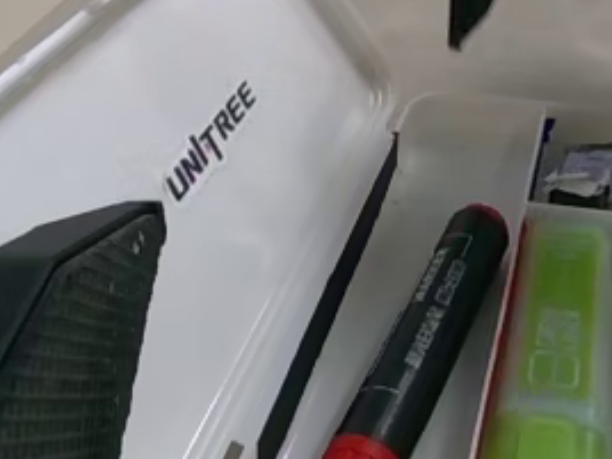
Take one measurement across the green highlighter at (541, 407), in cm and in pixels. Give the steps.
Physical size ≈ 2.6 cm
Edges: (495, 405), (605, 412)
Apparent size = √((605 − 495)² + (412 − 405)²) = 110 px
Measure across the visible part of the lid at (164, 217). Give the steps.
Physical size ≈ 10.2 cm
Edges: (25, 52), (287, 363)
Apparent size = √((287 − 25)² + (363 − 52)²) = 407 px
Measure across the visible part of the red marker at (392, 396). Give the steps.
Physical size ≈ 1.7 cm
Edges: (363, 382), (428, 414)
Apparent size = √((428 − 363)² + (414 − 382)²) = 72 px
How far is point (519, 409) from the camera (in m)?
0.210
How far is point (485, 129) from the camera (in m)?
0.326
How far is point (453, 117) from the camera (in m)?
0.332
